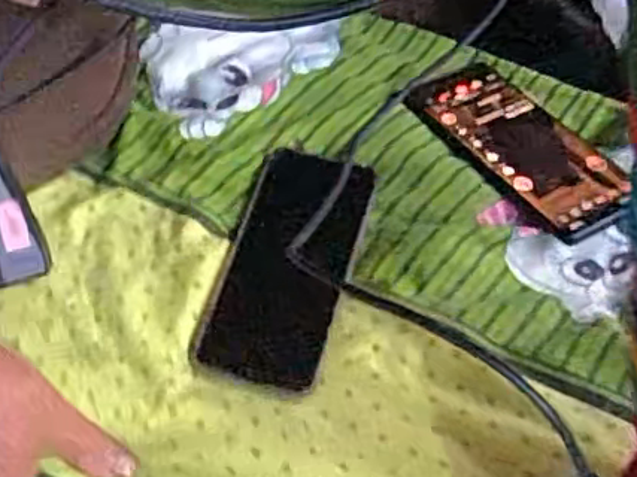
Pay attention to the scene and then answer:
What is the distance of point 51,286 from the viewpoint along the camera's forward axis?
0.505 metres

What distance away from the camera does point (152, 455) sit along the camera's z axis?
1.502ft

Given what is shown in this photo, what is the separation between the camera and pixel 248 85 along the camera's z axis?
0.585m

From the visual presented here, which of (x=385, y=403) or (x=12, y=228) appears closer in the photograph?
(x=12, y=228)

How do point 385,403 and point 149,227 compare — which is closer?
point 385,403

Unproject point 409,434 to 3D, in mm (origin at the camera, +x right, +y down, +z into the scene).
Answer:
(49, 107, 455)

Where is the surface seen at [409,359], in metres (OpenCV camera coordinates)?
(0.052, 0.070, 0.478)

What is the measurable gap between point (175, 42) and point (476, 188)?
0.799 feet

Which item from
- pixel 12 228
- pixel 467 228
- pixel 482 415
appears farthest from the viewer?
pixel 467 228

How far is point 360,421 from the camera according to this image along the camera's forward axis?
0.463m

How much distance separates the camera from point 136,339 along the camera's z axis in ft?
1.592

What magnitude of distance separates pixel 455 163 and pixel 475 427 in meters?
0.178

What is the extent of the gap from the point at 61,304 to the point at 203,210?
4.13 inches

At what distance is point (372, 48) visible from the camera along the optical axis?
0.616 m

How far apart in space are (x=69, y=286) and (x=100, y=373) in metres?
0.068

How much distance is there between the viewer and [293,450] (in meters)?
0.443

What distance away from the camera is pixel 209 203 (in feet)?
1.756

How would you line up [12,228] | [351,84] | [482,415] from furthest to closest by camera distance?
1. [351,84]
2. [482,415]
3. [12,228]

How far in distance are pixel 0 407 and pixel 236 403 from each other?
0.405 ft

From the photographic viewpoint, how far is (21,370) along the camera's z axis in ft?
1.425

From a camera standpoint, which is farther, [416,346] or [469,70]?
[469,70]

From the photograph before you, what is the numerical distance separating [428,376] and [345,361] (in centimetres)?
4.9

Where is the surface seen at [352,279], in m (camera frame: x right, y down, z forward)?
(0.021, 0.025, 0.513)
